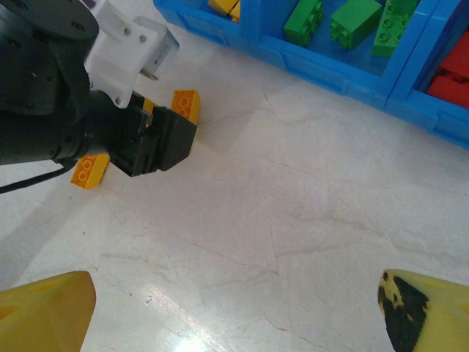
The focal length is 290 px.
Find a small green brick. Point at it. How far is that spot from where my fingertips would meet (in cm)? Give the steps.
Where the fingertips would meet: pixel (235, 285), depth ~ 9.3 cm
Small green brick: pixel (302, 25), depth ~ 31.1 cm
Forward = object depth - fingertip depth = 31.1 - 9.3 = 21.8 cm
Right of the fingertips ~ 7.6 cm
Down from the fingertips ~ -20.0 cm
Distance = sqrt(forward**2 + right**2 + down**2) = sqrt(21.8**2 + 7.6**2 + (-20.0)**2) = 30.5 cm
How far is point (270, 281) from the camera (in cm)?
30.1
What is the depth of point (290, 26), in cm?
31.5
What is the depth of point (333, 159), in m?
0.305
